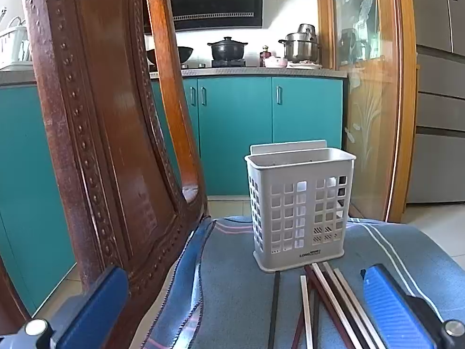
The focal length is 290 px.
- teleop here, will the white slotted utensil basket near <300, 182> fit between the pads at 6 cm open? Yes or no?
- no
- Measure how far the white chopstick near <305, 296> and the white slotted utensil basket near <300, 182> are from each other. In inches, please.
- About 5.5 in apart.
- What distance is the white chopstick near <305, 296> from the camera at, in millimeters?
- Approximately 331 mm.
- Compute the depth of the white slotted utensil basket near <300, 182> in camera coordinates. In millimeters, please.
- Maybe 348 mm.
